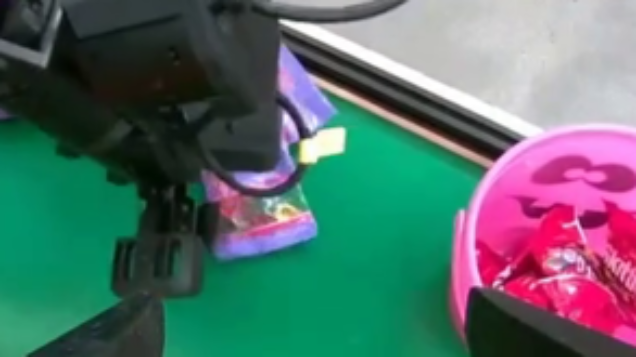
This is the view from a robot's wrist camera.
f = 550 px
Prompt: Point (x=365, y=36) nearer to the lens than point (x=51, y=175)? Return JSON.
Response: {"value": false}

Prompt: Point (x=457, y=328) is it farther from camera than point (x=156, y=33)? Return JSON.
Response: {"value": true}

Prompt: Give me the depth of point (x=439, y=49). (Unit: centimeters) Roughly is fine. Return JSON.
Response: {"value_cm": 153}

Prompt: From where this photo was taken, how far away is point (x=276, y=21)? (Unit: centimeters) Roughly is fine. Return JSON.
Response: {"value_cm": 25}

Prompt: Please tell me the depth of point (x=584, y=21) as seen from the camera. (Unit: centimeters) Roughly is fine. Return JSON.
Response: {"value_cm": 158}

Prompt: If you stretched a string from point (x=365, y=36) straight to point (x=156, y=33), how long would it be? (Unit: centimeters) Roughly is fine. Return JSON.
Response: {"value_cm": 140}

